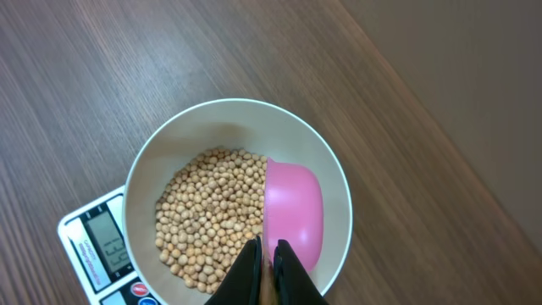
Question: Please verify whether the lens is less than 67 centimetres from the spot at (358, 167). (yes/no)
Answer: Yes.

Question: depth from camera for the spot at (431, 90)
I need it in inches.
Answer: I'd say 16.1 inches.

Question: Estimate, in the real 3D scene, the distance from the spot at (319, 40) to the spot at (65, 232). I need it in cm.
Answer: roughly 39.8 centimetres

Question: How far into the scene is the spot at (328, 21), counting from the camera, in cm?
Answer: It's 44.0 centimetres away.

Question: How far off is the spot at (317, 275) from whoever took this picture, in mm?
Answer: Roughly 207 millimetres from the viewpoint.

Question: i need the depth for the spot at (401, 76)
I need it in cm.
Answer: I'd estimate 43.8 centimetres.

